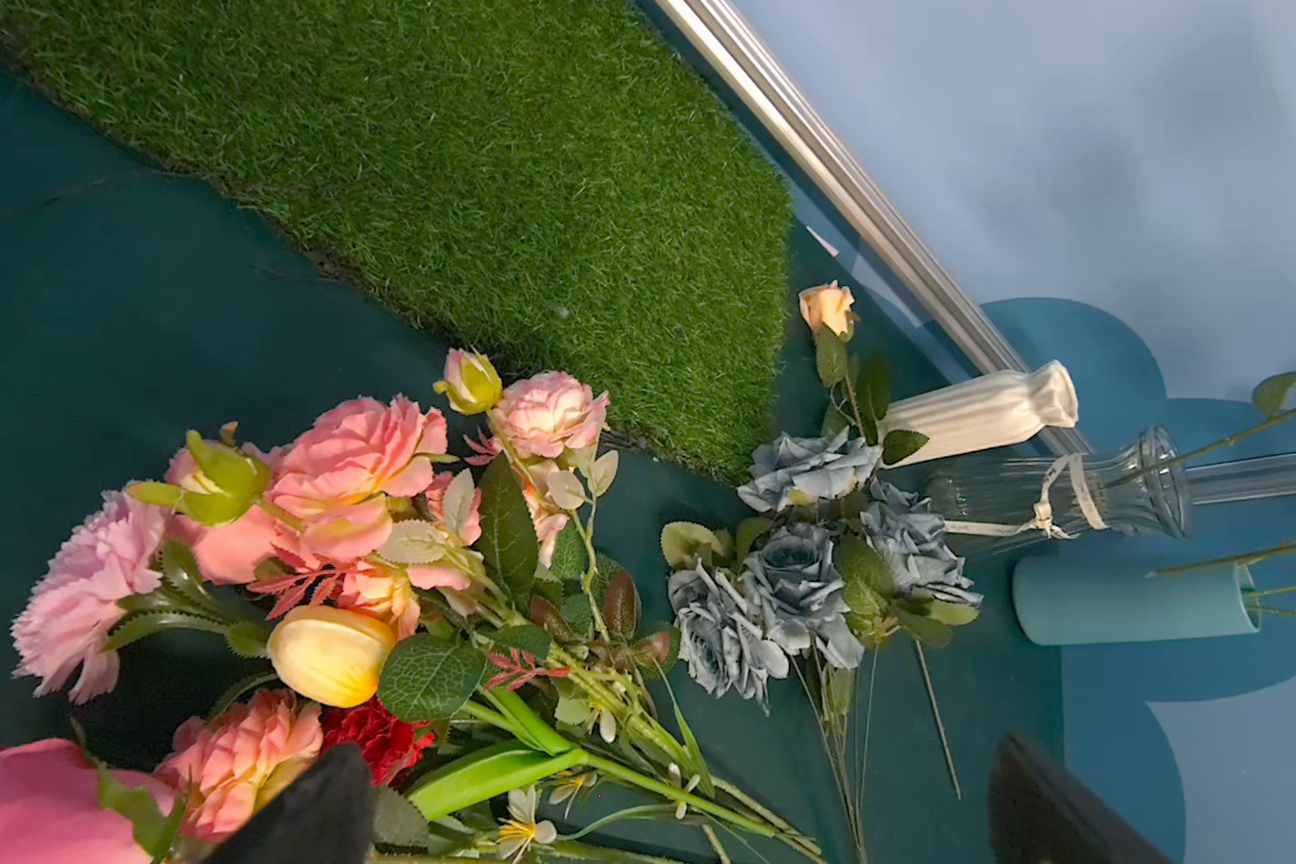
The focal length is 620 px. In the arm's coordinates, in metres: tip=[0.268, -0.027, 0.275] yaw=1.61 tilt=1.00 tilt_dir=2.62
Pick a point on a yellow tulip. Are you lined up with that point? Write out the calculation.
Yellow tulip: pixel (332, 646)
Where the gripper would land if it went straight down: (354, 669)
Gap right in the image ≈ -0.009 m
Gap up in the image ≈ 0.008 m
Image right, in the arm's axes = (cos(yaw), sin(yaw)) = (cos(1.61), sin(1.61)) = (-0.039, 0.999)
Image up, in the arm's axes = (-sin(yaw), cos(yaw)) = (-0.999, -0.039)
Move = gap right × image right + gap up × image up = -0.009 × (-0.039, 0.999) + 0.008 × (-0.999, -0.039) = (-0.008, -0.009) m
New position = tip + move = (0.268, -0.027) + (-0.008, -0.009) = (0.260, -0.036) m
Length of the move = √((-0.008)² + (-0.009)²) = 0.012 m
Lined up (within 0.02 m)? 0.012 < 0.02, so yes
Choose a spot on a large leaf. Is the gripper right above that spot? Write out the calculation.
Large leaf: pixel (436, 666)
Where the gripper would land if it went straight down: (354, 669)
Gap right in the image ≈ 0.027 m
Gap up in the image ≈ 0.001 m
Image right, in the arm's axes = (cos(yaw), sin(yaw)) = (cos(1.61), sin(1.61)) = (-0.039, 0.999)
Image up, in the arm's axes = (-sin(yaw), cos(yaw)) = (-0.999, -0.039)
Move = gap right × image right + gap up × image up = 0.027 × (-0.039, 0.999) + 0.001 × (-0.999, -0.039) = (-0.002, 0.027) m
New position = tip + move = (0.268, -0.027) + (-0.002, 0.027) = (0.266, 0.000) m
Length of the move = √((-0.002)² + 0.027²) = 0.027 m
Lined up (within 0.02 m)? 0.027 ≥ 0.02, so no
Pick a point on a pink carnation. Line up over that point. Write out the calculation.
Pink carnation: pixel (98, 570)
Where the gripper would land if it went straight down: (354, 669)
Gap right in the image ≈ -0.081 m
Gap up in the image ≈ 0.032 m
Image right, in the arm's axes = (cos(yaw), sin(yaw)) = (cos(1.61), sin(1.61)) = (-0.039, 0.999)
Image up, in the arm's axes = (-sin(yaw), cos(yaw)) = (-0.999, -0.039)
Move = gap right × image right + gap up × image up = -0.081 × (-0.039, 0.999) + 0.032 × (-0.999, -0.039) = (-0.029, -0.082) m
New position = tip + move = (0.268, -0.027) + (-0.029, -0.082) = (0.239, -0.109) m
Length of the move = √((-0.029)² + (-0.082)²) = 0.087 m
Already lined up (within 0.02 m)? 0.087 ≥ 0.02, so no
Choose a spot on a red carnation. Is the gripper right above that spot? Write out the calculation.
Red carnation: pixel (369, 727)
Where the gripper would land if it went straight down: (354, 669)
Gap right in the image ≈ -0.039 m (as if seen from straight overhead; perspective puts the point's pixel right of the landing spot)
Gap up in the image ≈ 0.004 m
Image right, in the arm's axes = (cos(yaw), sin(yaw)) = (cos(1.61), sin(1.61)) = (-0.039, 0.999)
Image up, in the arm's axes = (-sin(yaw), cos(yaw)) = (-0.999, -0.039)
Move = gap right × image right + gap up × image up = -0.039 × (-0.039, 0.999) + 0.004 × (-0.999, -0.039) = (-0.002, -0.039) m
New position = tip + move = (0.268, -0.027) + (-0.002, -0.039) = (0.266, -0.066) m
Length of the move = √((-0.002)² + (-0.039)²) = 0.039 m
Lined up (within 0.02 m)? 0.039 ≥ 0.02, so no
